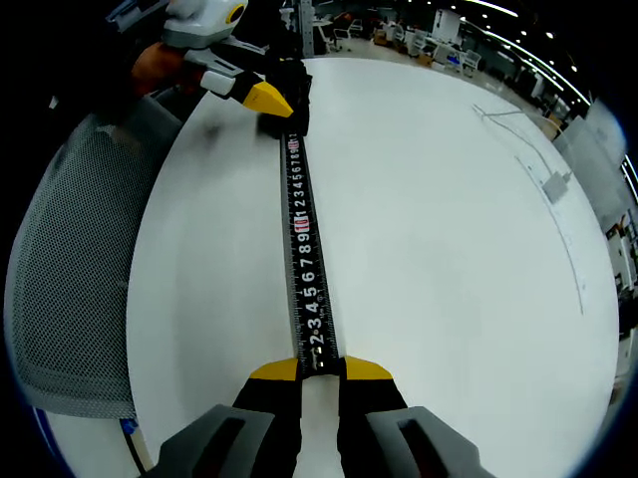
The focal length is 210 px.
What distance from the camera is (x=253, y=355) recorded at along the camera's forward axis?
125 mm

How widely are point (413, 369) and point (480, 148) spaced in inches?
12.07

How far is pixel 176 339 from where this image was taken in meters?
0.126

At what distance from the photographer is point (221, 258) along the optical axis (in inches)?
5.99

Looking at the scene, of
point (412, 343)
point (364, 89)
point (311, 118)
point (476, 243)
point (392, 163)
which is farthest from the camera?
point (364, 89)

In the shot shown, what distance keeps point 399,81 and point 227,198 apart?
39.3cm

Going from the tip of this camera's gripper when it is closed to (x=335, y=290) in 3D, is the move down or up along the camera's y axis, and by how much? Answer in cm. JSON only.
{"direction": "up", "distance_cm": 3.6}

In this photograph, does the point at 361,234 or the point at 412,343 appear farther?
the point at 361,234

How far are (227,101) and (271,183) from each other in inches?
9.34

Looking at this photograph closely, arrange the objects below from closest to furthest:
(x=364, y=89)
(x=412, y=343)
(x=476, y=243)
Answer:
(x=412, y=343) < (x=476, y=243) < (x=364, y=89)

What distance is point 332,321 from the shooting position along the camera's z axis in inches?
4.58

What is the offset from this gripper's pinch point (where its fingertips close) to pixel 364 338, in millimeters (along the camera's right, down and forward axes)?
(24, -5, 5)

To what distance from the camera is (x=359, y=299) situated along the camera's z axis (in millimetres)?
141

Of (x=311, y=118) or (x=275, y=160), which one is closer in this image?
(x=275, y=160)

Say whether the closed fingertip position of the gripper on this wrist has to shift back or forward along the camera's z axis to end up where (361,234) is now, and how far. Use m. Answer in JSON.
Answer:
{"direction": "forward", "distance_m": 0.034}

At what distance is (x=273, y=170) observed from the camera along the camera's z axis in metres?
0.186

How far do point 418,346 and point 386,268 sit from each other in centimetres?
6.2

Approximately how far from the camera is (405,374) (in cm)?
11.9

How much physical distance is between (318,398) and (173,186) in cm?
24.5

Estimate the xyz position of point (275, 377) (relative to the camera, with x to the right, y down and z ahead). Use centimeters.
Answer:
(-2.0, 5.5, 7.9)

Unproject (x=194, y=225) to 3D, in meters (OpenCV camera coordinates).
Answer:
(-0.115, -0.024, 0.165)

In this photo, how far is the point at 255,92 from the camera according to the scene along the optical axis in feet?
0.506

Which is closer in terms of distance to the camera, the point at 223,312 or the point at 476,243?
the point at 223,312

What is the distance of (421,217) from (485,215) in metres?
0.087

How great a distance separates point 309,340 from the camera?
11.0cm

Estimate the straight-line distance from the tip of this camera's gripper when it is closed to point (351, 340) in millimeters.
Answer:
16

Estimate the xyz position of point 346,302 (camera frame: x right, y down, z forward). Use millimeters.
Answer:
(16, 34, 140)
